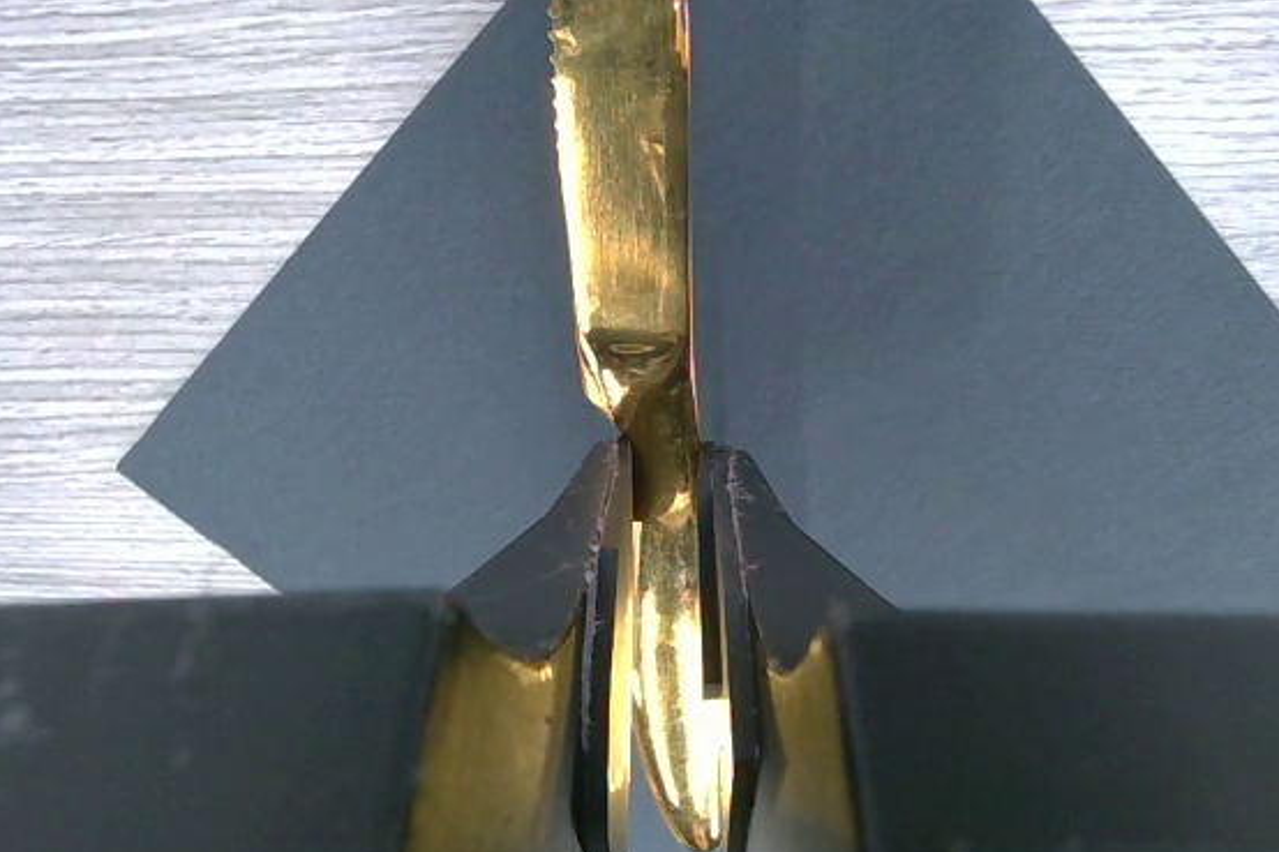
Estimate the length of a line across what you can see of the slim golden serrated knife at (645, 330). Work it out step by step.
True size ≈ 1.7 cm
Edge pixels: (577, 334), (690, 328)
Apparent size = √((690 − 577)² + (334 − 328)²) = 113 px
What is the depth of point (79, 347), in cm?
18.9
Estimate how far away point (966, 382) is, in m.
0.174
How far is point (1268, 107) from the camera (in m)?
0.150
